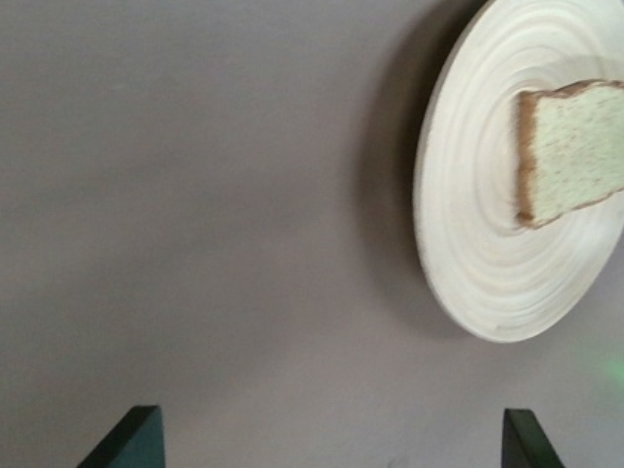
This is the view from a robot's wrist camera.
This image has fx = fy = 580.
Side offset from my fingertips to the round beige wooden plate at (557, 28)?
=> Right 16.0 centimeters
How far does the TCP still need to travel forward to reach the level of the round beige wooden plate?
=> 30.9 centimeters
